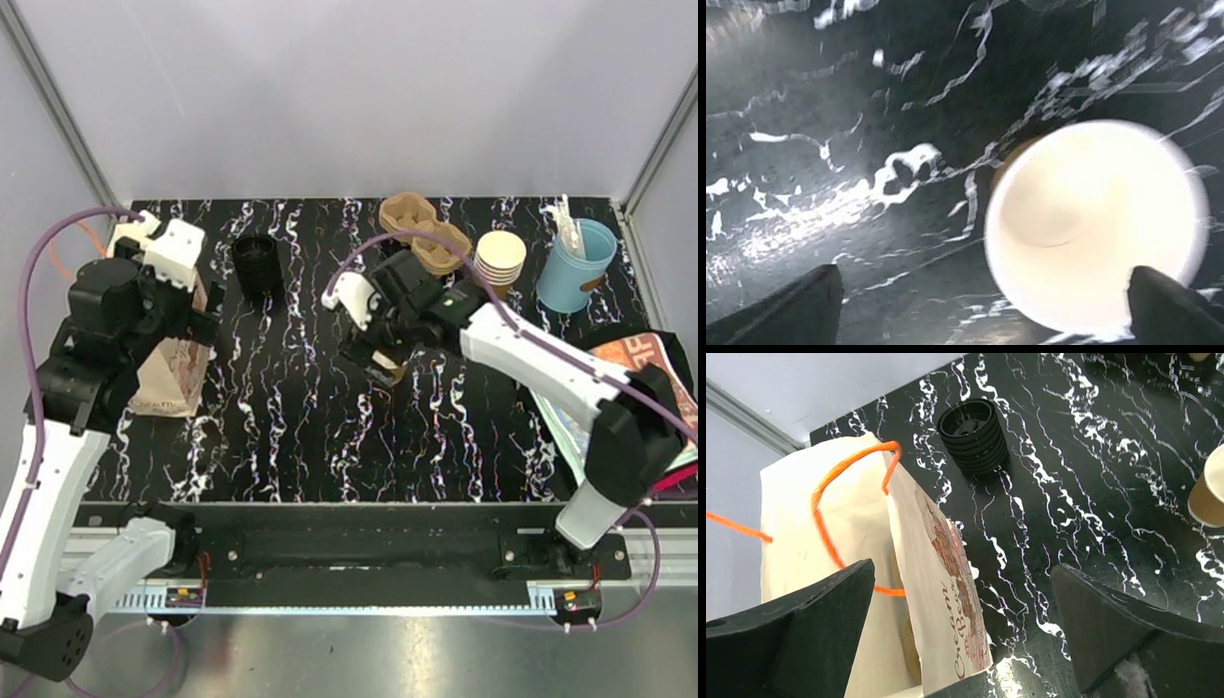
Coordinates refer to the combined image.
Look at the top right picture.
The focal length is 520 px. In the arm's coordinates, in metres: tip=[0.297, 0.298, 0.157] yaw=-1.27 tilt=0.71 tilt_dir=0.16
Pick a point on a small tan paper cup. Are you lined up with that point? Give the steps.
Small tan paper cup: at (1096, 223)
Where the gripper would land if lowered straight down: (955, 201)
Offset right in the image ≈ 0.079 m
Offset up in the image ≈ -0.014 m
Image right, in the arm's axes = (cos(yaw), sin(yaw)) = (cos(-1.27), sin(-1.27)) = (0.296, -0.955)
Image up, in the arm's axes = (-sin(yaw), cos(yaw)) = (0.955, 0.296)
Move = offset right · image right + offset up · image up = 0.079 · (0.296, -0.955) + (-0.014) · (0.955, 0.296) = (0.010, -0.080) m
Goal = tip + move = (0.297, 0.298) + (0.010, -0.080) = (0.307, 0.218) m
Distance to move = √(0.010² + (-0.080)²) = 0.081 m
Lined up (within 0.02 m)? 0.081 ≥ 0.02, so no
